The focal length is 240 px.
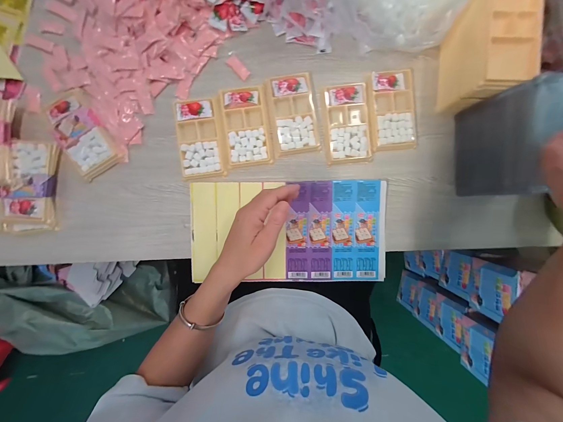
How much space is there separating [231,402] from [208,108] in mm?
405

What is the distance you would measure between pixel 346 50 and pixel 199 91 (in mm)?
265

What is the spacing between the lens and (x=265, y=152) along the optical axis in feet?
1.327

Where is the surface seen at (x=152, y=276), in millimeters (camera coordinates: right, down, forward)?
(-510, 259, 943)

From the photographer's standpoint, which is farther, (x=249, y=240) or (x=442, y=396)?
(x=442, y=396)

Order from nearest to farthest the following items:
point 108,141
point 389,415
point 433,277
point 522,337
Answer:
point 389,415
point 522,337
point 108,141
point 433,277

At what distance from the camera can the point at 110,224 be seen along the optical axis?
41.2 cm

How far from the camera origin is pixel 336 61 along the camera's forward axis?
415 mm

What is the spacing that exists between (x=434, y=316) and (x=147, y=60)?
1061 millimetres

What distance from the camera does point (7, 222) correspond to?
398 mm

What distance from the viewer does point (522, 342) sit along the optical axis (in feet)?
0.962

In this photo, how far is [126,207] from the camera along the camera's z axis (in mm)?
404

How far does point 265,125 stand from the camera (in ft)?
1.331

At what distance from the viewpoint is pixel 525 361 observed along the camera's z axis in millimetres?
289

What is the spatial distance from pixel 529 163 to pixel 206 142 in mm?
457

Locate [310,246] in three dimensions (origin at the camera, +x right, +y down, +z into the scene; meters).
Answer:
(0.051, 0.061, 0.416)

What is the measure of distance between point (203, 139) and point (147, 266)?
0.732 m

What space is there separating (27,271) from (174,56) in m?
0.912

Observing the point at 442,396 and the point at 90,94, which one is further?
the point at 442,396

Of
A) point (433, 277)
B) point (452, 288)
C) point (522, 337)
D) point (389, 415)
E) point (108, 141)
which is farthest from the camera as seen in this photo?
point (433, 277)

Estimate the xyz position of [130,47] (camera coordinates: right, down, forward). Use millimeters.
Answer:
(-251, -271, 395)

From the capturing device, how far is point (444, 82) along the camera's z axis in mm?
398
